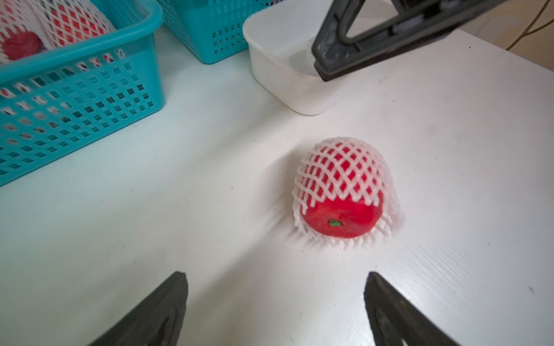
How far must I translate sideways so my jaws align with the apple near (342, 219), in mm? right: 50 millimeters
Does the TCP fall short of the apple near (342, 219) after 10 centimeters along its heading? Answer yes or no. no
